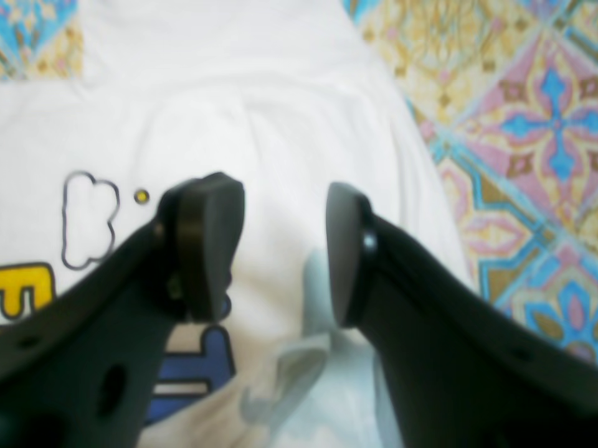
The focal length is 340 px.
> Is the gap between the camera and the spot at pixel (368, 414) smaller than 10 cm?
Nope.
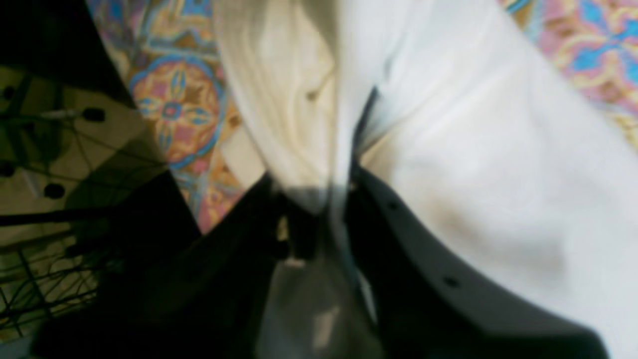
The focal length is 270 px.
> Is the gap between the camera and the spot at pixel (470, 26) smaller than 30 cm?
Yep.
